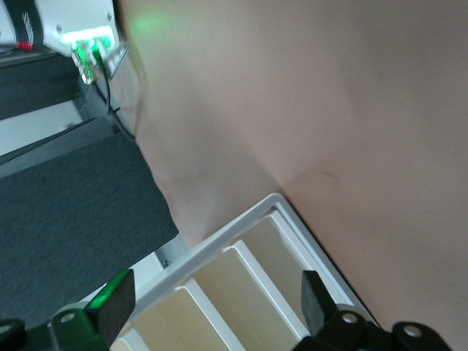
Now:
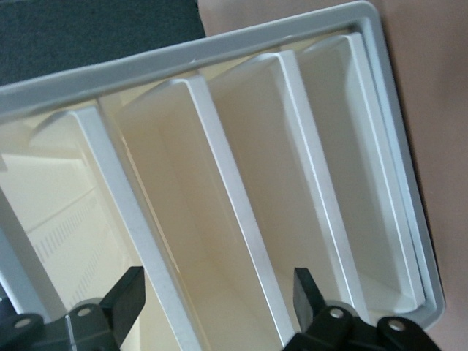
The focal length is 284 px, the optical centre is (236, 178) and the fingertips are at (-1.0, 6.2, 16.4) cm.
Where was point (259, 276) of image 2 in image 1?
out of view
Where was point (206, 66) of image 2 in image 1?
[194, 271]
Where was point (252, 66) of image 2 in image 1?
[220, 257]
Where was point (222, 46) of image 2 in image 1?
[200, 258]
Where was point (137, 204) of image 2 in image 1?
out of view
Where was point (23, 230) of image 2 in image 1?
out of view
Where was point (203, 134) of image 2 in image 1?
[204, 318]
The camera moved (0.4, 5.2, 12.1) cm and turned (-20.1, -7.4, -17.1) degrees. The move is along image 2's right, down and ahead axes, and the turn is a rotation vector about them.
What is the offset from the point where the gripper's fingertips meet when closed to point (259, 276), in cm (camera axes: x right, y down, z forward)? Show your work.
In image 1: out of view, so can't triangulate
Depth: about 19.9 cm
Right of the camera = (x - centre x) * depth / focal length = (259 - 236) * 19.9 / 284 = 1.6 cm
Down from the camera = (y - centre y) * depth / focal length = (276 - 178) * 19.9 / 284 = 6.9 cm
Offset = (right, down, depth) - fingertips = (1.6, 6.9, 19.9) - (-1.0, 6.2, 16.4) = (2.6, 0.7, 3.5) cm
Would closing now pinch that exact spot? no
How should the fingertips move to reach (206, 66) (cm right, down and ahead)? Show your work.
In image 1: (194, 271)
Lens distortion: small
With the camera's turn undone = (194, 271) rotated by (20.1, 7.4, 17.1) degrees = (222, 159)
Disparity in y = 159 - 66 = 93 px
Pixels from centre = 159 - 178 = -19 px
Depth = (focal length * move down - pixels from centre * move ahead) / disparity = (284 * 5.2 - (-19) * 12.1) / 93 = (1476.8 - (-229.9)) / 93 = 1706.7 / 93 = 18.4 cm
Right of the camera = (x - centre x) * depth / focal length = (206 - 236) * 18.4 / 284 = -1.9 cm
Down from the camera = (y - centre y) * depth / focal length = (66 - 178) * 18.4 / 284 = -7.3 cm
Offset = (right, down, depth) - fingertips = (-1.9, -7.3, 18.4) - (-1.0, 6.2, 16.4) = (-0.9, -13.5, 2.0) cm
Would closing now pinch that exact spot? no
